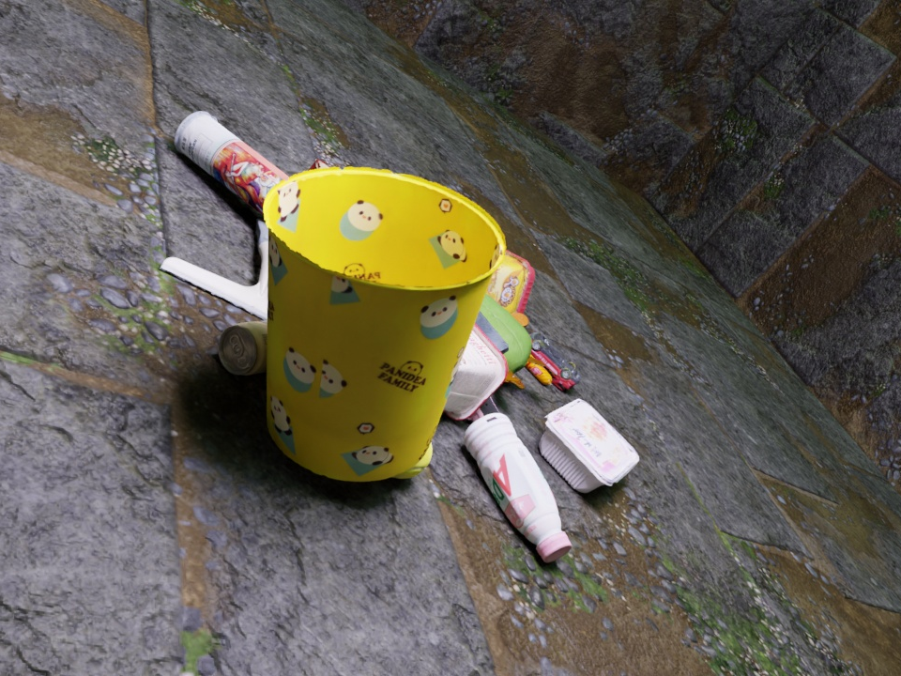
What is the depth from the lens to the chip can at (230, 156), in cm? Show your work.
Edges: (181, 121), (269, 190)
Actual span across the view ≈ 16.1 cm
Span in the image = √((269 − 181)² + (190 − 121)²) = 112 px
Focal length ≈ 860 px
Depth = focal length × actual span / span in the image = 860 × 16.1 / 112 = 123.6 cm
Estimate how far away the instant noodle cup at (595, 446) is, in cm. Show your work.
Edges: (549, 412), (618, 481)
Actual span across the view ≈ 14.8 cm
Span in the image = √((618 − 549)² + (481 − 412)²) = 98 px
Depth = focal length × actual span / span in the image = 860 × 14.8 / 98 = 129.9 cm
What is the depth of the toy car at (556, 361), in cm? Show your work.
Edges: (530, 333), (578, 382)
Actual span across the view ≈ 12.0 cm
Span in the image = √((578 − 530)² + (382 − 333)²) = 69 px
Depth = focal length × actual span / span in the image = 860 × 12.0 / 69 = 149.6 cm
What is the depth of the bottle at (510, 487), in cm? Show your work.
Edges: (477, 418), (560, 557)
Actual span across the view ≈ 20.5 cm
Span in the image = √((560 − 477)² + (557 − 418)²) = 162 px
Depth = focal length × actual span / span in the image = 860 × 20.5 / 162 = 108.8 cm
